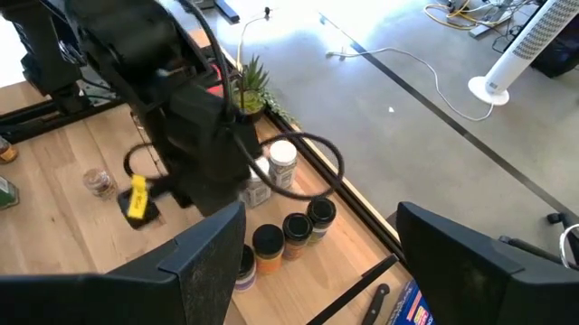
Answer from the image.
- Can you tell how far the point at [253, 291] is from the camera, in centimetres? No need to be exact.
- 47 centimetres from the camera.
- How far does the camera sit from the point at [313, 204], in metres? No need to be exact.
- Roughly 0.44 metres.
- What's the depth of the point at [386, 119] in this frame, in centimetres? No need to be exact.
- 191 centimetres.
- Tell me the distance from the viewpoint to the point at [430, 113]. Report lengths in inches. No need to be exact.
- Somewhere near 78 inches.
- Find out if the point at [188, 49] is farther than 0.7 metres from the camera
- no
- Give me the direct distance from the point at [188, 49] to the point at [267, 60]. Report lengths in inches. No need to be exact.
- I get 78 inches.
